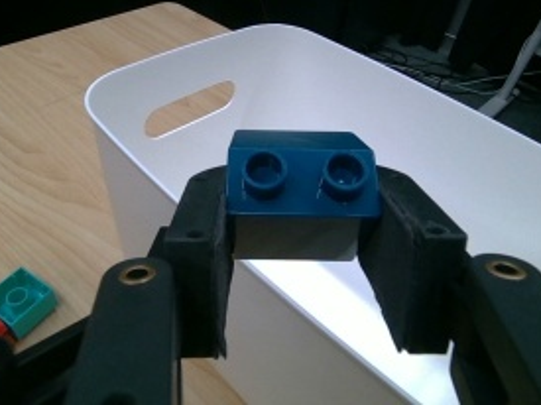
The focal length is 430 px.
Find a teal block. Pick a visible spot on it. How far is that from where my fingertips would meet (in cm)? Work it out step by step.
Where the fingertips would meet: pixel (294, 193), depth ≈ 11.2 cm
Teal block: pixel (20, 301), depth ≈ 27.3 cm
Forward = object depth - fingertip depth = 27.3 - 11.2 = 16.1 cm
Right of the fingertips ≈ -16.3 cm
Down from the fingertips ≈ 7.9 cm
Total distance = √(forward² + right² + down²) = √(16.1² + (-16.3)² + 7.9²) = 24.2 cm
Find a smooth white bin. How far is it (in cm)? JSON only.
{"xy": [538, 211], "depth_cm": 25.2}
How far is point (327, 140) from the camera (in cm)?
10.0
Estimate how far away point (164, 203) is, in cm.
19.2
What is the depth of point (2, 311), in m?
0.28
